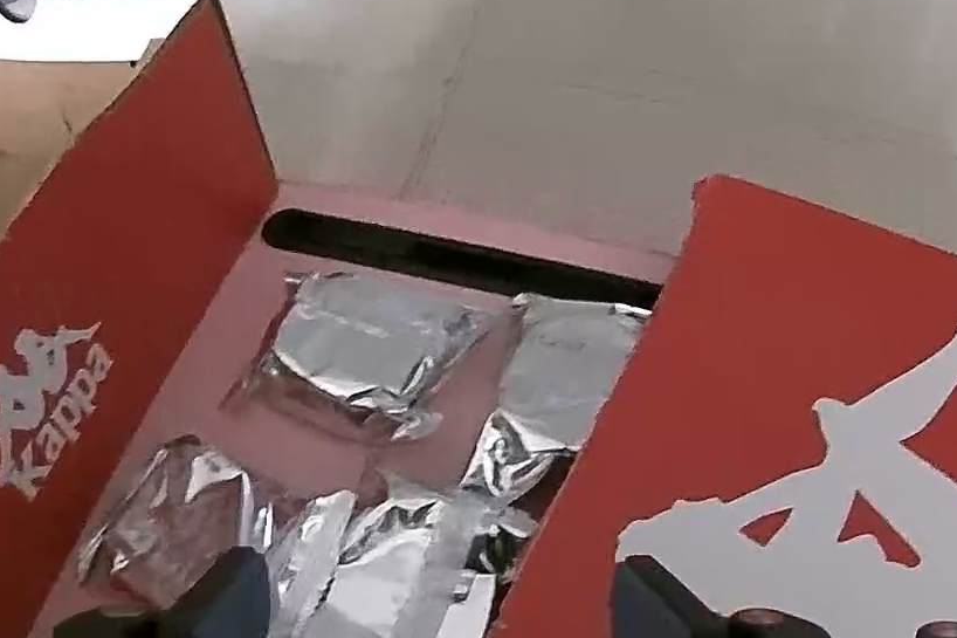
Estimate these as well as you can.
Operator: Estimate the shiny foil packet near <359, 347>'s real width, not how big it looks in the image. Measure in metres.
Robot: about 0.063 m
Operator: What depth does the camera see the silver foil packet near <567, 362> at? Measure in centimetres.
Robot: about 30.3 cm
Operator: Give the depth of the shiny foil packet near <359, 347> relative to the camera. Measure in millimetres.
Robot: about 314 mm
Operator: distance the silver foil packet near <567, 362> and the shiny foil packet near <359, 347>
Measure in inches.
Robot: about 2.9 in
